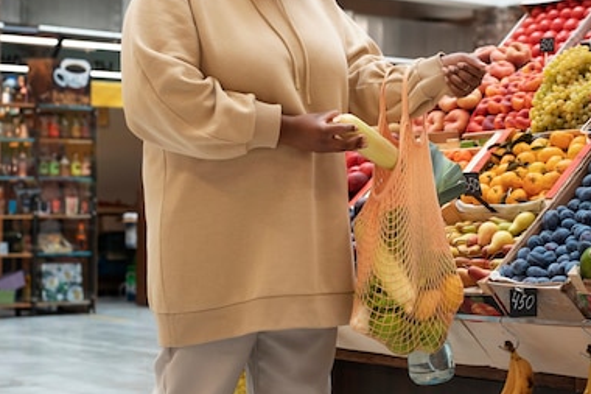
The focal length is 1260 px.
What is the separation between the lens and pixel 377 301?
2.66 meters

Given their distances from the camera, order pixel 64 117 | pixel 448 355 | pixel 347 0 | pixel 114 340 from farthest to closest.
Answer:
pixel 347 0
pixel 64 117
pixel 114 340
pixel 448 355

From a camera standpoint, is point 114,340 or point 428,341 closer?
point 428,341

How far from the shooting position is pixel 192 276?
2.55 meters

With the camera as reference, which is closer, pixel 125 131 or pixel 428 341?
pixel 428 341

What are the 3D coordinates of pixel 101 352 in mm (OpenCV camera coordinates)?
(-1377, 1106, 9093)

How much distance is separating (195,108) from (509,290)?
3.61 ft

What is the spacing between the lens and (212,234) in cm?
255

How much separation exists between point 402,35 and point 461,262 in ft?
50.4

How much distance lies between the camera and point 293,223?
2588mm

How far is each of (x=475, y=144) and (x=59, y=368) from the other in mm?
4441

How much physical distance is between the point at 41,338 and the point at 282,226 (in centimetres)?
800

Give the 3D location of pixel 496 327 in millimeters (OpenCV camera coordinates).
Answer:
(532, 345, 3330)

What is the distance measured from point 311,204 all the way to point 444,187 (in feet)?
2.31

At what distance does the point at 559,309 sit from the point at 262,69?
1021 millimetres

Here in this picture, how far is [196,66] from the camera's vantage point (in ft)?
8.37

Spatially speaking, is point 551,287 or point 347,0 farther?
point 347,0

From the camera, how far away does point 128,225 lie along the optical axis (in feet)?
51.3

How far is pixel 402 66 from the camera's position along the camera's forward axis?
2.92 m

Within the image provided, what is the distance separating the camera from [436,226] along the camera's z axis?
2.79m

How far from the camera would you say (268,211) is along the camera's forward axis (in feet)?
8.48

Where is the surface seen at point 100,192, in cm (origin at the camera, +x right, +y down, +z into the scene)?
(-302, -7, 1968)

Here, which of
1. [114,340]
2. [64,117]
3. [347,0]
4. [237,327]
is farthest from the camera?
[347,0]
